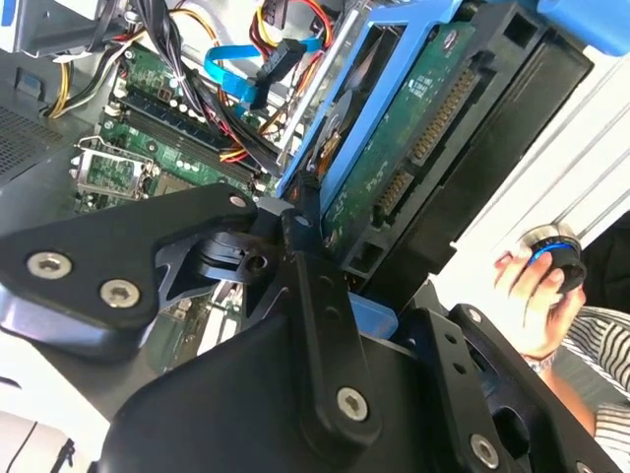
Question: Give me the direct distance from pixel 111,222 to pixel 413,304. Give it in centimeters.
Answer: That's roughly 8.1 centimeters.

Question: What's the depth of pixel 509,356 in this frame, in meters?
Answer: That's 0.104 meters.

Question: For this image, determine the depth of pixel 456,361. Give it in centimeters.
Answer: Depth: 8.6 centimeters.

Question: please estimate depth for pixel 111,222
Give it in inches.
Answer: Its depth is about 3.1 inches.

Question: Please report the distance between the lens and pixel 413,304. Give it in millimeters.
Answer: The camera is 114 millimeters from pixel 413,304.

